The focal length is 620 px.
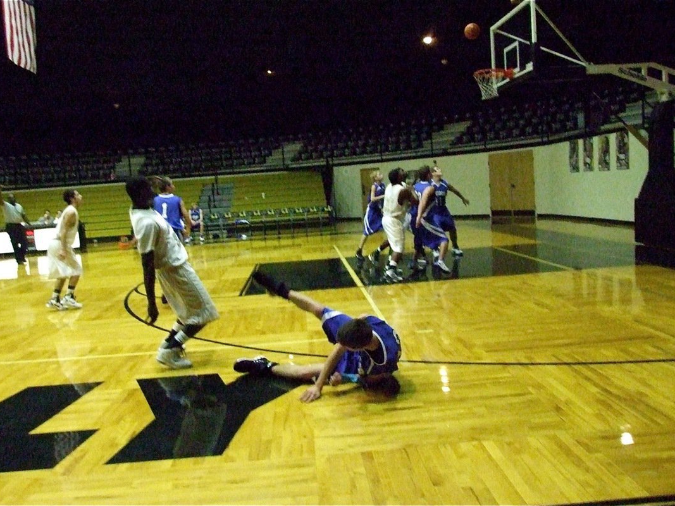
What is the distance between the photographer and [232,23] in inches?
588

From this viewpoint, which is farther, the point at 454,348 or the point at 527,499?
the point at 454,348

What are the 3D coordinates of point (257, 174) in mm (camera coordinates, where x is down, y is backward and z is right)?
(-2868, -22566, -2926)

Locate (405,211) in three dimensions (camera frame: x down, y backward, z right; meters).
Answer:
(-0.56, -8.37, 0.92)

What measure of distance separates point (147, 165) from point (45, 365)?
18.7 metres

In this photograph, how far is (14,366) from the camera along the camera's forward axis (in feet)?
15.8

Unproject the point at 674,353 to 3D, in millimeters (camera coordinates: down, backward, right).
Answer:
(686, -4206, 2291)

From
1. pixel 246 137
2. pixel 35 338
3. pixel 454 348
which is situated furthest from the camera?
pixel 246 137

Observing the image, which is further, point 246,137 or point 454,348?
point 246,137

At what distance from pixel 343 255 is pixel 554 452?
28.7 feet

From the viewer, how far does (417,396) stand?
3.62m

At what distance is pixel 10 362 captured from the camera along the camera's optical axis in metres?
4.96

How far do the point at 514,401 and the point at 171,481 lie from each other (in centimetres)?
189

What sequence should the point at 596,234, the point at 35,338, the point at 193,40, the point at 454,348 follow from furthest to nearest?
1. the point at 193,40
2. the point at 596,234
3. the point at 35,338
4. the point at 454,348

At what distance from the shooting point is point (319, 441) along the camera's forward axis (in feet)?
10.0

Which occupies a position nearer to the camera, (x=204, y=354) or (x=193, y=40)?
(x=204, y=354)

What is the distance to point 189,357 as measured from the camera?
192 inches

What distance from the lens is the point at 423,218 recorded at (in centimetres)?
854

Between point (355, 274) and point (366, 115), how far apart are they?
626 inches

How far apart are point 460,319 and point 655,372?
193 cm

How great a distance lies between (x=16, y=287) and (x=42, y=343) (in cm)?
496

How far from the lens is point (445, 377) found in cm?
396

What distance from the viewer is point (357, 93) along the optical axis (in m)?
23.1
